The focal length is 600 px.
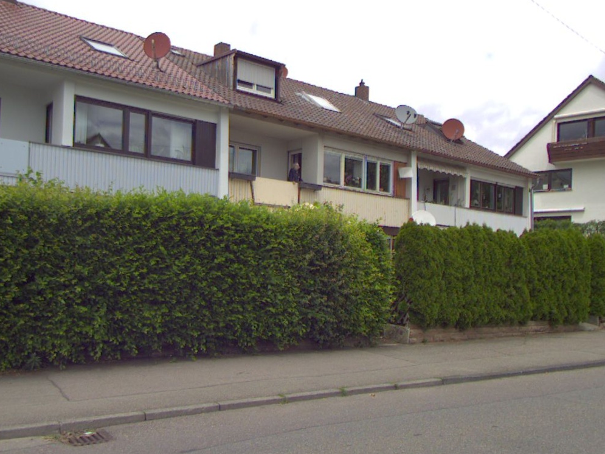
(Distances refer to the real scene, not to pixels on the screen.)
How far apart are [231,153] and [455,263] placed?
30.1 ft

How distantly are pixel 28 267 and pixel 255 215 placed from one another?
401 cm

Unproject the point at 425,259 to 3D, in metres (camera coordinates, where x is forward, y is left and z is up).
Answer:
(13.58, -2.59, -0.70)

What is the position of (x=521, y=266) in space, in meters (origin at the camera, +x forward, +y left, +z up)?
(16.11, -5.36, -0.97)

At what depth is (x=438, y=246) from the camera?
14.0m

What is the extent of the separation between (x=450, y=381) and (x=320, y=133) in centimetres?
1315

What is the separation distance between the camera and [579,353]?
12192 mm

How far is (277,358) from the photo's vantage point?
970cm

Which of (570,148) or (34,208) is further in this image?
(570,148)

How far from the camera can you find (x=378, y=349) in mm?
11295

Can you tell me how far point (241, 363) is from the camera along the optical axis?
9.18m

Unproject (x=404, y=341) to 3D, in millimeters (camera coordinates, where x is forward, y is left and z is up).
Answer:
(12422, -1991, -2224)

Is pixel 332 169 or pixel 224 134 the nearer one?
pixel 224 134

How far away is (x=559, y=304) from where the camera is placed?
17.0m

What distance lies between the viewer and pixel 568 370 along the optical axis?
10.4 metres

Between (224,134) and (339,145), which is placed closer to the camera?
(224,134)

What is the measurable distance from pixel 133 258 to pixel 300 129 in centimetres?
1265

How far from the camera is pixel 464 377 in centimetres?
965

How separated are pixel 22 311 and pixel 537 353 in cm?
924

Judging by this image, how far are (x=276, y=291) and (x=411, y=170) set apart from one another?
14429 mm

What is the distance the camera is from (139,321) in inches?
364

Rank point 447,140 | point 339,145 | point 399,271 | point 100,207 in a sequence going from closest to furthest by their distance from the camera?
point 100,207, point 399,271, point 339,145, point 447,140

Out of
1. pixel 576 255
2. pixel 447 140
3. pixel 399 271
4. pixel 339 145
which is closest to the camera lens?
pixel 399 271
